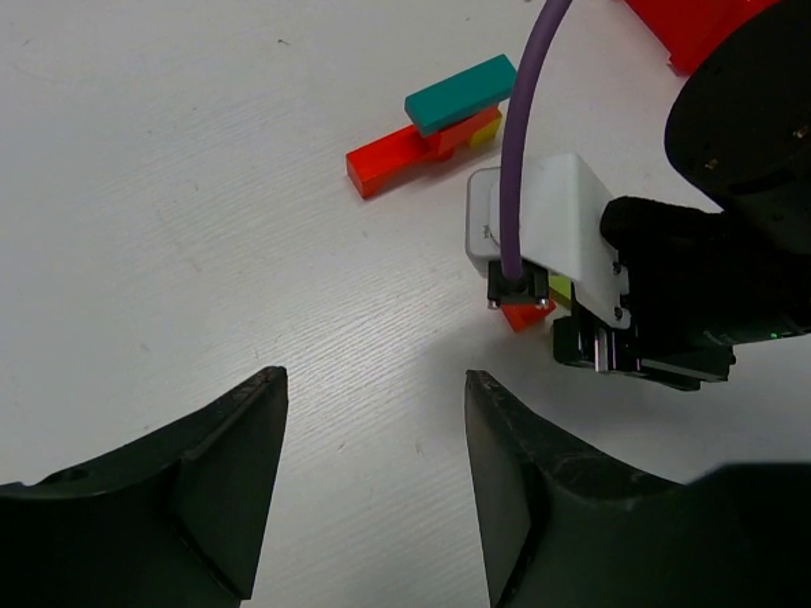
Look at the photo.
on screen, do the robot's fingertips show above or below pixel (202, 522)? above
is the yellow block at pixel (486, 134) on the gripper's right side yes
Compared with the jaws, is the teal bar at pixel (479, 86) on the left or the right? right
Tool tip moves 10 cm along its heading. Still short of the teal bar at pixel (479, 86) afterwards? yes
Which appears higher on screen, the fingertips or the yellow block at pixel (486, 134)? the yellow block at pixel (486, 134)
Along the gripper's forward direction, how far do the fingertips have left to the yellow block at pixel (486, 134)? about 0.274 m
